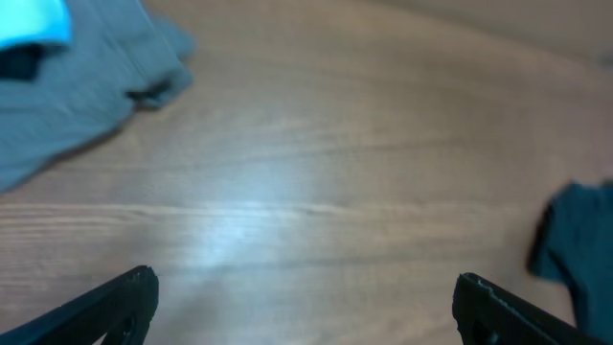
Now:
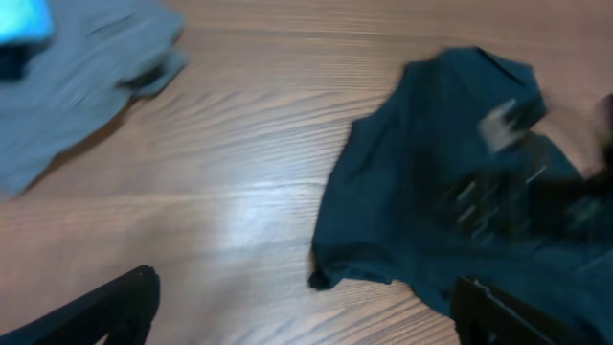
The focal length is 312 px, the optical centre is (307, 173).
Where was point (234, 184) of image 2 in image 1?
[224, 202]
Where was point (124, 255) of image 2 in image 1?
[105, 264]
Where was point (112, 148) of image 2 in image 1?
[107, 154]
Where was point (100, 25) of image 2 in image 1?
[116, 37]
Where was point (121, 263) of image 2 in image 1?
[100, 271]
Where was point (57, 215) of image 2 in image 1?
[41, 216]
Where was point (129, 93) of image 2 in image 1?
[133, 103]
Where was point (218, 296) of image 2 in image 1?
[196, 315]
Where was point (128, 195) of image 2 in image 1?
[117, 202]
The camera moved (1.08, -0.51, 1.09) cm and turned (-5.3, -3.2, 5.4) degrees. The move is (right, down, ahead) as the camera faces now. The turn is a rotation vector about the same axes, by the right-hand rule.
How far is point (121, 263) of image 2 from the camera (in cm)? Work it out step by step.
Match in image 1: (100, 271)
Lens distortion: small
With the camera's turn undone = (100, 271) rotated by (5.3, 3.2, -5.4) degrees = (137, 254)
Parallax in x = 137 - 121 = 16 px
Pixels from centre = 137 - 307 = -170 px
Depth = (focal length × move right - pixels from centre × move ahead) / parallax = (312 × 1.08 - (-170) × 1.09) / 16 = (336.96 - (-185.3)) / 16 = 522.26 / 16 = 32.6 cm
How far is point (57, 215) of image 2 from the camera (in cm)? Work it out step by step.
Match in image 1: (41, 216)
Lens distortion: small
With the camera's turn undone = (41, 216) rotated by (5.3, 3.2, -5.4) degrees = (76, 208)
Parallax in x = 76 - 57 = 19 px
Pixels from centre = 76 - 307 = -231 px
Depth = (focal length × move right - pixels from centre × move ahead) / parallax = (312 × 1.08 - (-231) × 1.09) / 19 = (336.96 - (-251.79)) / 19 = 588.75 / 19 = 31.0 cm
